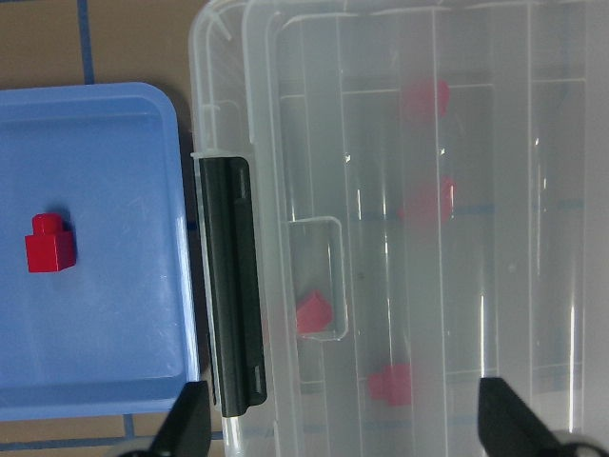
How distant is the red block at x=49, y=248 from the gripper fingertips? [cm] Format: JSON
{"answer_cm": 38.2}
